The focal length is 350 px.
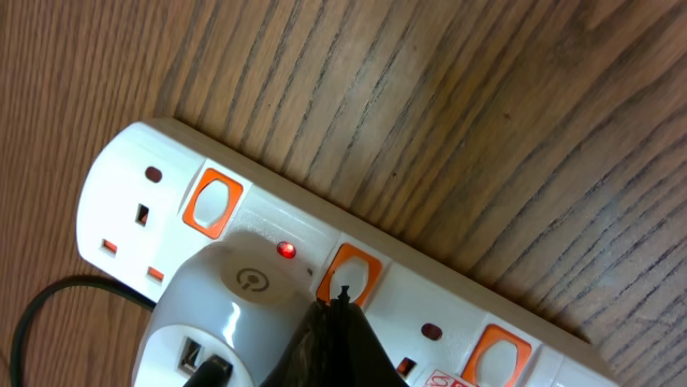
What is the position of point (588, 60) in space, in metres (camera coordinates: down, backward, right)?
(-0.039, -0.103, 0.074)

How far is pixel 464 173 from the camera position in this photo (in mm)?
120

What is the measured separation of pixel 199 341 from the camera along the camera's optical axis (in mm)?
92

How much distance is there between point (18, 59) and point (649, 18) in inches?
9.39

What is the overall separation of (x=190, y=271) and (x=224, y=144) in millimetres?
60

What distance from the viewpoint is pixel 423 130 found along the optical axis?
4.70 inches

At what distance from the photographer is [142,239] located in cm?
13.2

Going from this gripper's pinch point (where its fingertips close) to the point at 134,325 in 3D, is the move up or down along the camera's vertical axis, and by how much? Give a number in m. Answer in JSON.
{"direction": "down", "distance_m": 0.036}

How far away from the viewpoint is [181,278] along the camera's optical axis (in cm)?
9.6

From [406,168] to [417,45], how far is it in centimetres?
4.1

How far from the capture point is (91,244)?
13.8 centimetres

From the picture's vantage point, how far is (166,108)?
0.468 ft

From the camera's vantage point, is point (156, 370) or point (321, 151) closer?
point (156, 370)

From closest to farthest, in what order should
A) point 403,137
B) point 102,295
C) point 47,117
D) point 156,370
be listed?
1. point 156,370
2. point 403,137
3. point 47,117
4. point 102,295

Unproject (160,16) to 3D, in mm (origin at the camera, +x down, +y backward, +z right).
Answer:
(-67, -133, -69)

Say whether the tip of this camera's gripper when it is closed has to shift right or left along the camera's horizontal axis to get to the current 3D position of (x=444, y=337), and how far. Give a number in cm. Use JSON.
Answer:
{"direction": "right", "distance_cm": 3.4}

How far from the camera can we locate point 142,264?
0.135 m

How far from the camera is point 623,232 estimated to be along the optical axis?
0.113 m

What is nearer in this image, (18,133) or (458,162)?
(458,162)

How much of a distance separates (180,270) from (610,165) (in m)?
0.135

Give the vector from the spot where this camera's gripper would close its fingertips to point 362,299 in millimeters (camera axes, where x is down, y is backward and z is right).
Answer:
(1, -21, 7)

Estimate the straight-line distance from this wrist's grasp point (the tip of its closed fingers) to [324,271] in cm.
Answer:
2.5

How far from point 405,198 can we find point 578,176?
56mm

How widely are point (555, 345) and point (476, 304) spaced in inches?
1.12

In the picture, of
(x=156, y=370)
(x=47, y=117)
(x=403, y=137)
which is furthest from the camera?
(x=47, y=117)

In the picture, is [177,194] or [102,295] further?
[102,295]

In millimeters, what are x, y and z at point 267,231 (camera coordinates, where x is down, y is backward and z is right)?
(13, -119, -25)
